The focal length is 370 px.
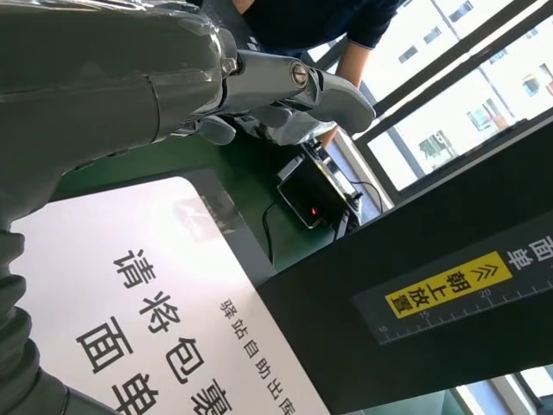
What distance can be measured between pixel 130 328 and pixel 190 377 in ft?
0.20

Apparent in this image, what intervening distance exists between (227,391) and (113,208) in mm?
175

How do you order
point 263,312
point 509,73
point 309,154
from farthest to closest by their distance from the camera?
point 509,73
point 309,154
point 263,312

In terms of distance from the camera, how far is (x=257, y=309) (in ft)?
1.20

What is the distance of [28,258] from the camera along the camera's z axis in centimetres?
24.1

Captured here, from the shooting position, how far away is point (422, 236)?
0.940ft

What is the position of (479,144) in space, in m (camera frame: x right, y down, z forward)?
(1.496, -0.462, 2.732)

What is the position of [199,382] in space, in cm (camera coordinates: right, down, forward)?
(-5.9, 13.4, 28.2)

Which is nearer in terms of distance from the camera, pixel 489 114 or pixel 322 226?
pixel 322 226

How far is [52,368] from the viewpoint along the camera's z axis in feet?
0.72

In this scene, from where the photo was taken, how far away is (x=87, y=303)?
0.25m

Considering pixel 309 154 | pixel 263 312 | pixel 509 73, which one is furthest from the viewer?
pixel 509 73

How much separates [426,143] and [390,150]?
11.59 inches

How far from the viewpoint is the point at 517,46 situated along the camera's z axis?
8.210 ft

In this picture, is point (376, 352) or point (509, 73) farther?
point (509, 73)

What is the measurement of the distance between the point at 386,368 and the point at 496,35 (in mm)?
2899

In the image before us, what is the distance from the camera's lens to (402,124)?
120.30 inches

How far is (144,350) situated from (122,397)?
34 millimetres

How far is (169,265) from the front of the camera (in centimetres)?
32.0

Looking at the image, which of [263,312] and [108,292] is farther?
[263,312]

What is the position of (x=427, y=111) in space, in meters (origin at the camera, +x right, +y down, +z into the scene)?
(1.186, -0.751, 2.921)

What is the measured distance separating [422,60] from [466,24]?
0.36m

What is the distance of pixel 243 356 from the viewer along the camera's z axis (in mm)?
324
